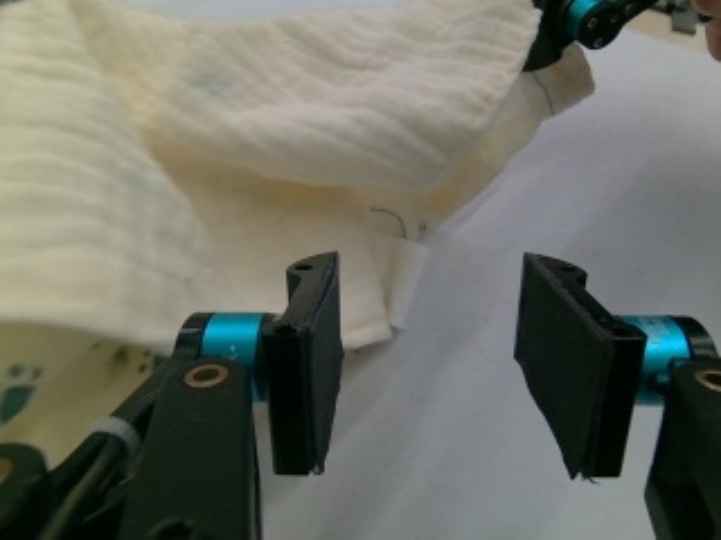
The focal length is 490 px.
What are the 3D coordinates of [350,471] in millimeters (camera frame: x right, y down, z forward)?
(-3, 62, 150)

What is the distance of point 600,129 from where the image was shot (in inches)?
11.00

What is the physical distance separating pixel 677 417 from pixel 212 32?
0.18 meters

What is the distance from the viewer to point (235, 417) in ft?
0.20

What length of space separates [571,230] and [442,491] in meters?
0.14

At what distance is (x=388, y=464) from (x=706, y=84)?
340 mm

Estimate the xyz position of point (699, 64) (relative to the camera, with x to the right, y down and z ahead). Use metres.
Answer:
(0.246, -0.150, 0.340)

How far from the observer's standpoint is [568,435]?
0.265ft

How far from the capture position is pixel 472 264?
0.21 m

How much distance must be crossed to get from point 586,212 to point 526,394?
0.11 metres

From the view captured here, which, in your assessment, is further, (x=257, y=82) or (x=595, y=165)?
(x=595, y=165)

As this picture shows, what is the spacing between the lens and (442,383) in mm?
170

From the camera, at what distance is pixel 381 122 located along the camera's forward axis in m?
0.16

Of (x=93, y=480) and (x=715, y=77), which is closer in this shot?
(x=93, y=480)

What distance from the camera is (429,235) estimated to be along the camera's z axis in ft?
0.71

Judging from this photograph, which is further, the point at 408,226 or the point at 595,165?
the point at 595,165

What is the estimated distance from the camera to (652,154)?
265mm

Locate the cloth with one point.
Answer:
(246, 115)
